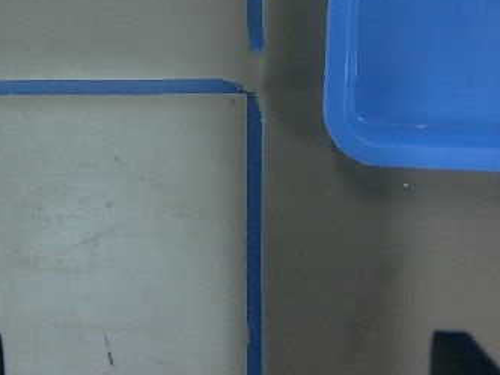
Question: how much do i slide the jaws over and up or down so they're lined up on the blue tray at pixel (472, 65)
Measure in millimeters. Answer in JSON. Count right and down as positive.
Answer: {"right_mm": 190, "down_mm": -39}

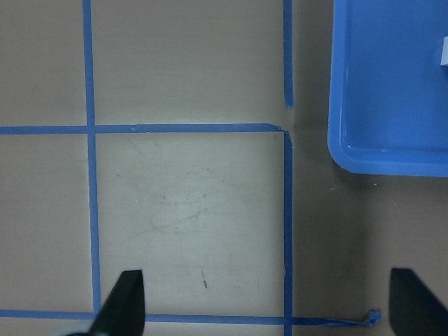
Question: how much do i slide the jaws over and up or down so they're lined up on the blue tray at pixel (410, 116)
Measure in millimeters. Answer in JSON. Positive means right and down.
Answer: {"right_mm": 187, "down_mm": -37}

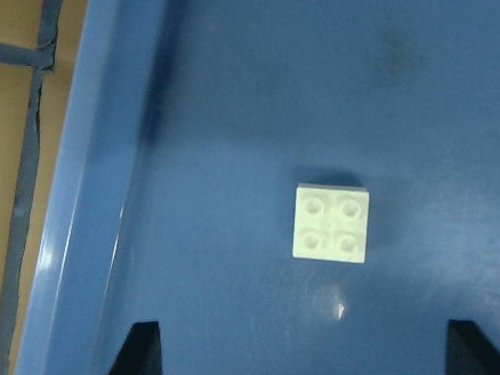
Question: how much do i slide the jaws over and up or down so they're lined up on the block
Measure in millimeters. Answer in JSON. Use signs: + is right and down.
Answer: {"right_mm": 17, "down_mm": -7}

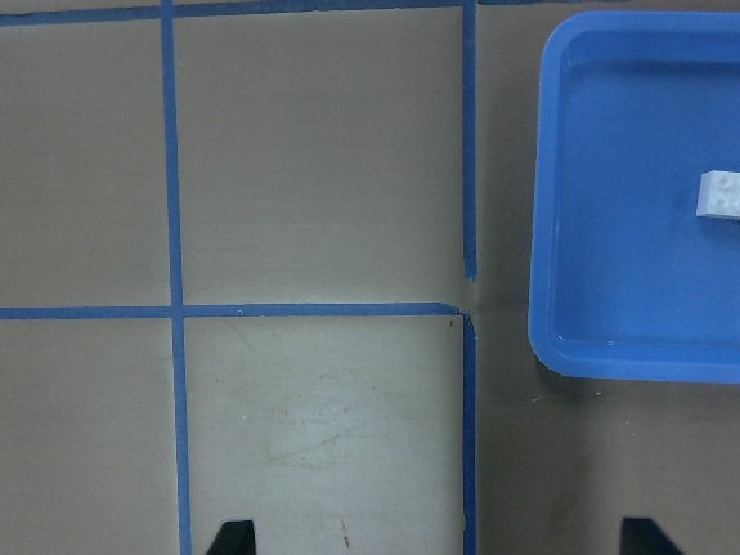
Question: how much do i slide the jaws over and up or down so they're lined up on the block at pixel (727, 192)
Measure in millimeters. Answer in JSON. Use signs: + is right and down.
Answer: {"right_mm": 231, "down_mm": -113}

